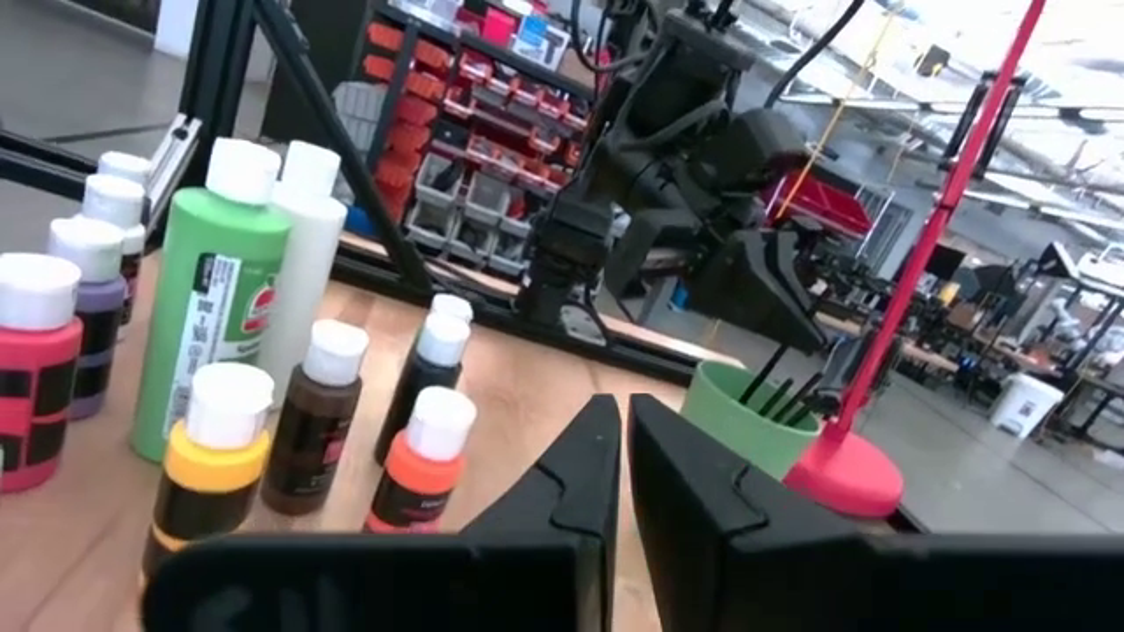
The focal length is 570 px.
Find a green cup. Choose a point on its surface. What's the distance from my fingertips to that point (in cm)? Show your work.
Where the fingertips would meet: at (619, 417), depth: about 10.9 cm
Green cup: at (770, 445), depth: about 32.8 cm
Ahead = object depth - fingertip depth = 32.8 - 10.9 = 21.9 cm
Right of the fingertips: about 10.8 cm
Down from the fingertips: about 5.4 cm
Total distance = sqrt(ahead^2 + right^2 + down^2) = sqrt(21.9^2 + 10.8^2 + 5.4^2) = 25.0 cm
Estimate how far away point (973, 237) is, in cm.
490.7
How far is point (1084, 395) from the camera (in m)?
4.609
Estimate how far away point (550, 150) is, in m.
2.193
